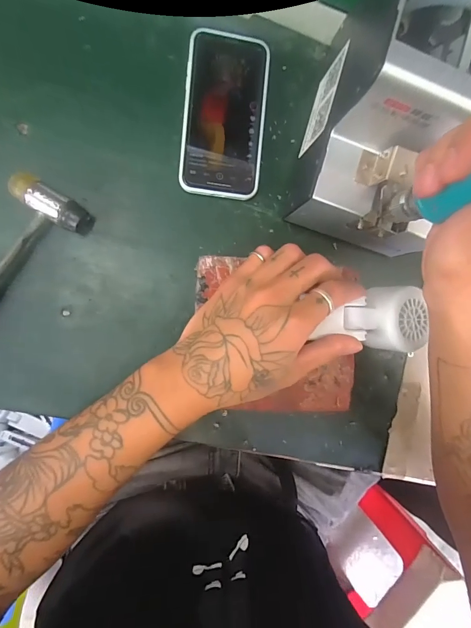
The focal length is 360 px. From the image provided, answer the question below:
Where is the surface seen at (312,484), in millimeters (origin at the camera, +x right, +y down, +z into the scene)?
(108, 238, 500)

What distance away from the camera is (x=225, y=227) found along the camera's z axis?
1.128ft

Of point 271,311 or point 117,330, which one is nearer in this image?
point 271,311

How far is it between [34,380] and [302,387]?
9.30 inches

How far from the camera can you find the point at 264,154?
348 millimetres

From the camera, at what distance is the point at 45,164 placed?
31.7 centimetres

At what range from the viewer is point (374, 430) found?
37.3 cm

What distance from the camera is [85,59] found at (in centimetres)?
32.3

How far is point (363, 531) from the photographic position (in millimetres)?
1176

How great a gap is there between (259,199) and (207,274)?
0.336 ft

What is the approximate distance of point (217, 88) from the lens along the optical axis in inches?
12.93

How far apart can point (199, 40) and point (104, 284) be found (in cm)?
23.7

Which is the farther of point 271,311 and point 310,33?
point 310,33

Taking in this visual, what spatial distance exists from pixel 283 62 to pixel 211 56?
7.1cm

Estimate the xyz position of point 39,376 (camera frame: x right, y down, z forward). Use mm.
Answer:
(-172, 55, 315)

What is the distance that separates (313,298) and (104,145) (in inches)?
9.45

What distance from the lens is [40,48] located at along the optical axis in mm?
314

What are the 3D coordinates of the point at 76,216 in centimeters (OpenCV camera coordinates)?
(-13.3, -8.1, 30.0)

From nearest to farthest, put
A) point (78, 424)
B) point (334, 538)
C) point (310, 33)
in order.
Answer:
point (78, 424), point (310, 33), point (334, 538)

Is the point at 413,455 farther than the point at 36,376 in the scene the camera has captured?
Yes

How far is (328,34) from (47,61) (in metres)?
0.262

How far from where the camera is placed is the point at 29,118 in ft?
1.031

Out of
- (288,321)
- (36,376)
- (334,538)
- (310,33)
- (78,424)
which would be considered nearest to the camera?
(288,321)
